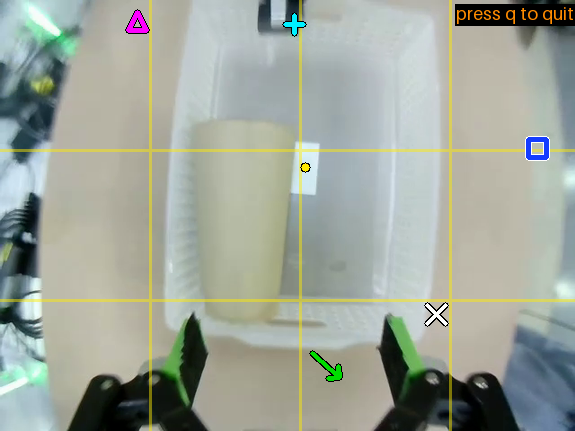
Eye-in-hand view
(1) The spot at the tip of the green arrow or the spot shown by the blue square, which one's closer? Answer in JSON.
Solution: {"value": "spot at the tip of the green arrow"}
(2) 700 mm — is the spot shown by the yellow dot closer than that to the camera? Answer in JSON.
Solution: {"value": true}
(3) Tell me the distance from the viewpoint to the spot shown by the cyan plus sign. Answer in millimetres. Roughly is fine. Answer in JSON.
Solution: {"value_mm": 177}
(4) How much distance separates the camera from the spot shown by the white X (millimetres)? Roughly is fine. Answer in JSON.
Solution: {"value_mm": 319}
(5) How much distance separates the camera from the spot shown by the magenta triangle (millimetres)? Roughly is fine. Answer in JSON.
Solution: {"value_mm": 312}
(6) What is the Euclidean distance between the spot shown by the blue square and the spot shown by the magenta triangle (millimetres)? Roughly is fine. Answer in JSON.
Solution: {"value_mm": 1613}
